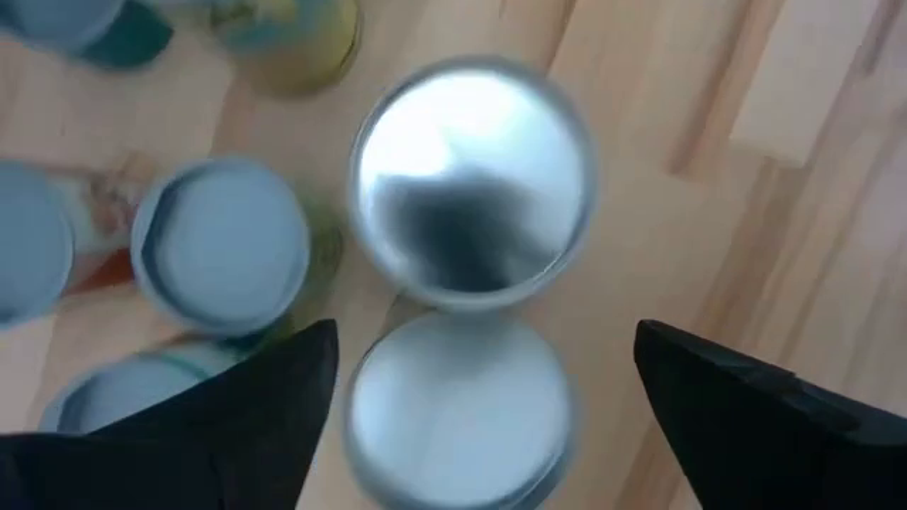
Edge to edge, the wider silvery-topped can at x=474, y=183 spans 6.8cm.
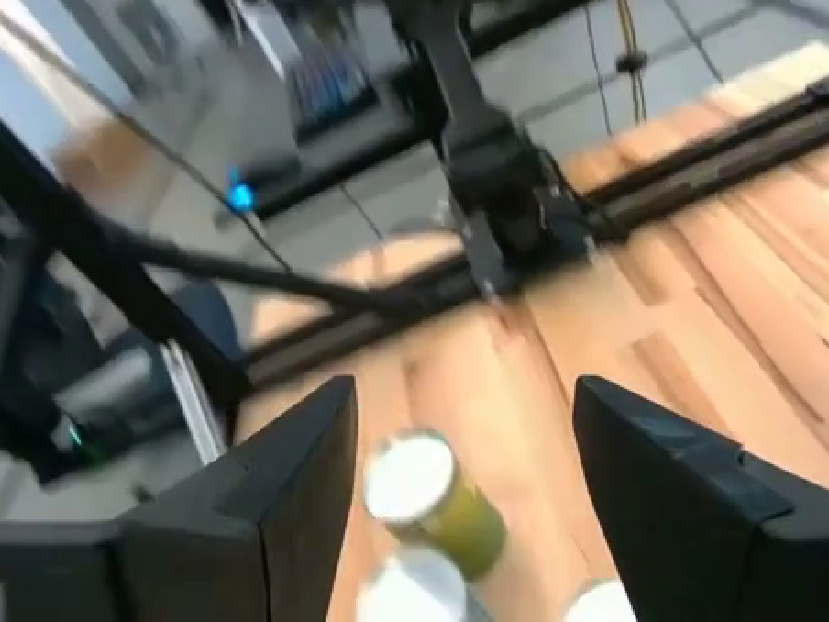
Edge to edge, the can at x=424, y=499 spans 5.4cm.
